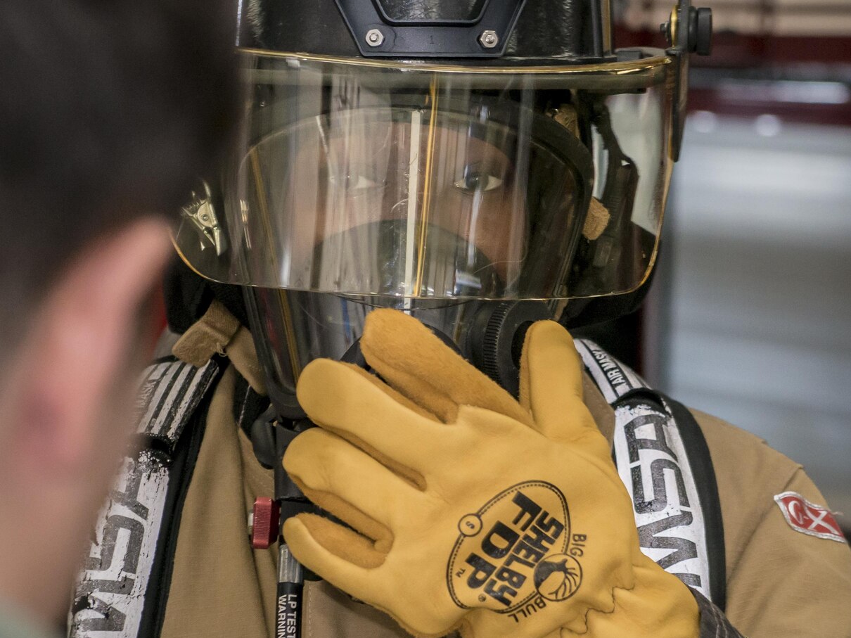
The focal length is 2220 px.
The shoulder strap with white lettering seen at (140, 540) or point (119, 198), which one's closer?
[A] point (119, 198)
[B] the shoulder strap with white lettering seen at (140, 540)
[A]
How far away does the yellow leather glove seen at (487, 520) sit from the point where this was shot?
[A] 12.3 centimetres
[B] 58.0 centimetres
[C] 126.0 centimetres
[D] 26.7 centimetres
[C]
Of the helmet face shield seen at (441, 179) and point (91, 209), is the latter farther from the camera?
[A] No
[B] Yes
[A]
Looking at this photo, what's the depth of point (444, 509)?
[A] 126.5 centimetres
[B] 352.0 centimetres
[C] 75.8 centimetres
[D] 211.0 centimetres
[A]
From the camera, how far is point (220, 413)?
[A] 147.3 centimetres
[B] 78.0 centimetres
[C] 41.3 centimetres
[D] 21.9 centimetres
[A]
